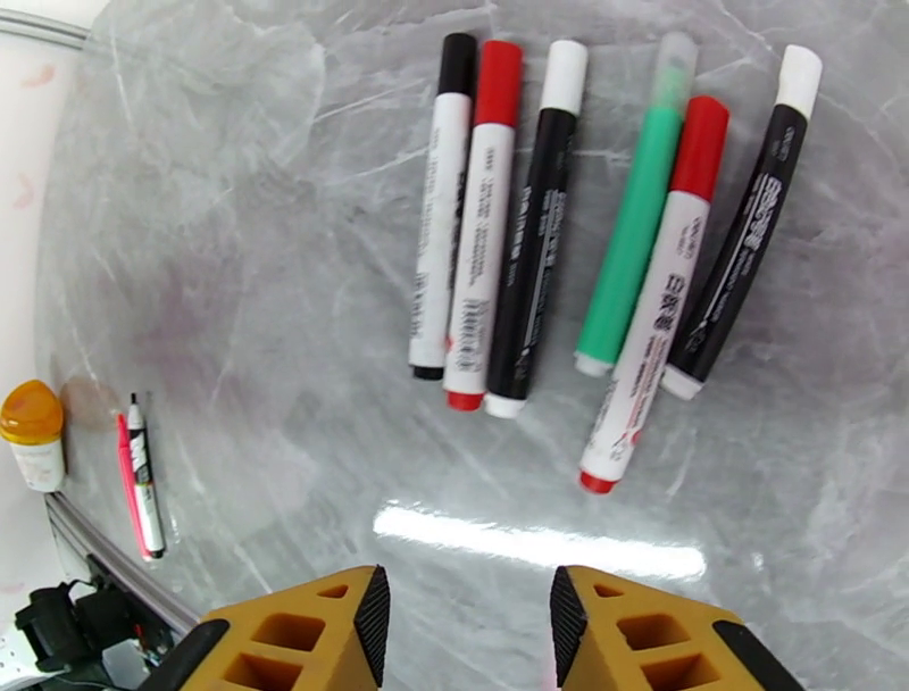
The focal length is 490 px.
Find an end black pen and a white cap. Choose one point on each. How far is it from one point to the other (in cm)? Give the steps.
End black pen: pixel (532, 243), depth ≈ 16.2 cm
White cap: pixel (566, 66), depth ≈ 15.3 cm
Difference in the image plane ≈ 7.0 cm
Depth difference = 16.2 - 15.3 = 0.9 cm
Distance = √(difference in the image plane² + depth difference²) = √(7.0² + 0.9²) = 7.1 cm
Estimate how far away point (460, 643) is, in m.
0.200
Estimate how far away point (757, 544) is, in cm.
14.8
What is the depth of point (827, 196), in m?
0.131
